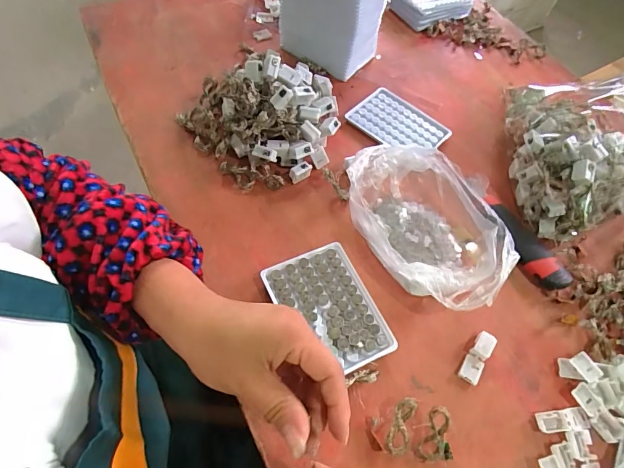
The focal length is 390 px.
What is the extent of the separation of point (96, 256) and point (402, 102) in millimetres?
463

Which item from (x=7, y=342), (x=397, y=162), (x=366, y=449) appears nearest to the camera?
(x=7, y=342)

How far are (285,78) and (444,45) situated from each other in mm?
368

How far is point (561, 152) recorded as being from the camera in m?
0.454

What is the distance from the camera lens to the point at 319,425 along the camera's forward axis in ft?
0.836

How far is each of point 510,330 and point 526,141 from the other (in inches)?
9.60

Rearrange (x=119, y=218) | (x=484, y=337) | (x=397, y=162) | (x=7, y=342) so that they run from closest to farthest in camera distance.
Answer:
(x=7, y=342) < (x=119, y=218) < (x=484, y=337) < (x=397, y=162)

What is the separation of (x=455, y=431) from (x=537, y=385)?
10.8 centimetres

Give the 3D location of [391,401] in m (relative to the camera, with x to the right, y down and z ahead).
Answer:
(0.077, 0.161, 0.369)

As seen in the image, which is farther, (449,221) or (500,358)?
(449,221)

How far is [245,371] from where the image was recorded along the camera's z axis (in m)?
0.245

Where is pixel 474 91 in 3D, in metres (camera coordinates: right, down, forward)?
(0.269, -0.236, 0.624)

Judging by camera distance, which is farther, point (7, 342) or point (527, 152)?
point (527, 152)

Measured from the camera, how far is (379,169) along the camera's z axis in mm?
451

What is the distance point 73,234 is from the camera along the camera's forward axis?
286 millimetres

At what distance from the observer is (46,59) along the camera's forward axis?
4.639 ft

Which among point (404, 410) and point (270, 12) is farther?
point (270, 12)

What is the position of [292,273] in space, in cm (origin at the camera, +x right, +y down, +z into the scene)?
(-2.0, 4.1, 40.6)

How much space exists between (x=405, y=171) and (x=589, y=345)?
0.281 meters

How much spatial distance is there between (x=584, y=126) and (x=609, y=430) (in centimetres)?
34.7

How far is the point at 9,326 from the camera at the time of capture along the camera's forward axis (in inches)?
9.25

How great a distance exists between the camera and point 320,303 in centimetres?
39.5

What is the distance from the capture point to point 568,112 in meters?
0.482
